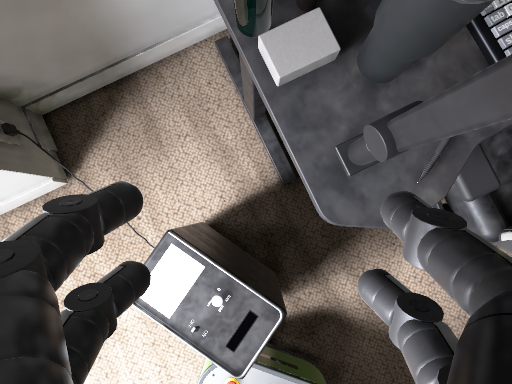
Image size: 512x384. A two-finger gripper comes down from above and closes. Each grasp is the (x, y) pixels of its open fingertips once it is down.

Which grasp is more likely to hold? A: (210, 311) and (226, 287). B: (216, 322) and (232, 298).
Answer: A

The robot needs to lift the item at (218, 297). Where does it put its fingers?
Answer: [[209, 300], [228, 298]]

